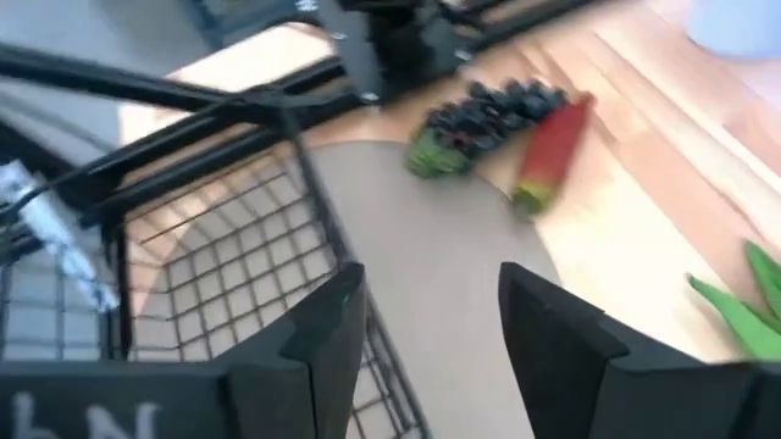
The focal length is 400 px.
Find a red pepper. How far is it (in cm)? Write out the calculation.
Location: (552, 148)
Opposite edges: (529, 141), (572, 159)
Span in pixels = √((572 − 529)² + (159 − 141)²) = 47 px
Real span ≈ 3.8 cm
Distance from the camera = focal length × real span / span in pixels = 400 × 3.8 / 47 = 32.3 cm
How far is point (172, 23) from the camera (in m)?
1.961
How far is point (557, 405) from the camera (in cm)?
7.4
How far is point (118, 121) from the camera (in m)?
0.492
